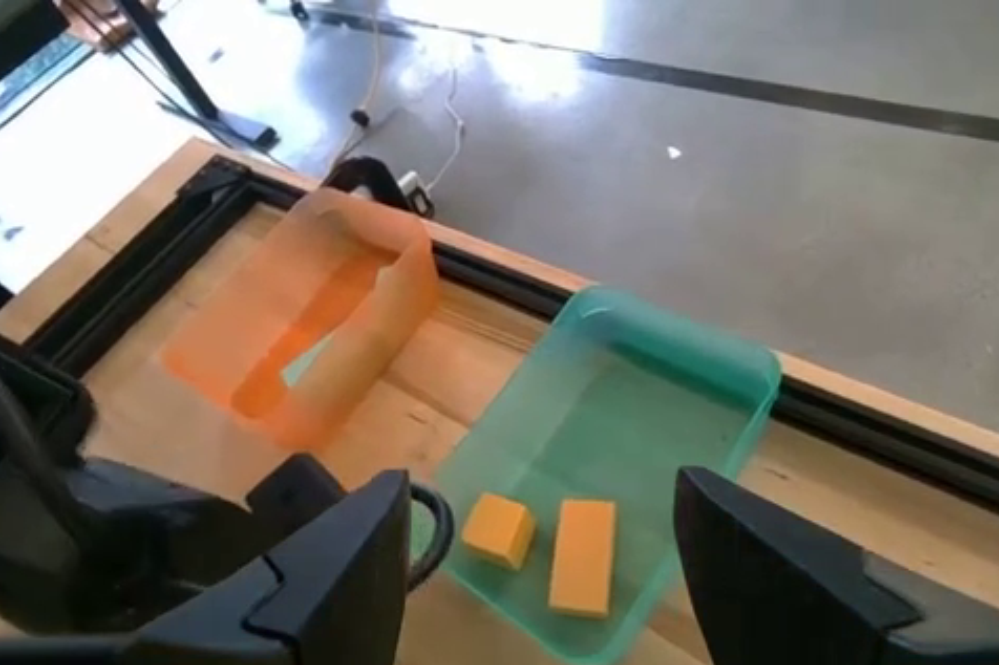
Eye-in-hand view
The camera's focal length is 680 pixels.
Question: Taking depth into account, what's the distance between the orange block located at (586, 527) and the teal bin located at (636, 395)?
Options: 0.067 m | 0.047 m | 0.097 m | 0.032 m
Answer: 0.097 m

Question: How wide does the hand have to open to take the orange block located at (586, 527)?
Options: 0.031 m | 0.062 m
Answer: 0.031 m

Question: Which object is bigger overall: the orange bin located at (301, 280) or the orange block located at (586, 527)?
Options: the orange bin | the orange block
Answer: the orange bin

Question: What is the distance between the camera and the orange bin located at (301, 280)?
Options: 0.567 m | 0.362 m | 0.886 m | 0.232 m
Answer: 0.567 m

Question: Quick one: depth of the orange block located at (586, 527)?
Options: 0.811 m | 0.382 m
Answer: 0.382 m

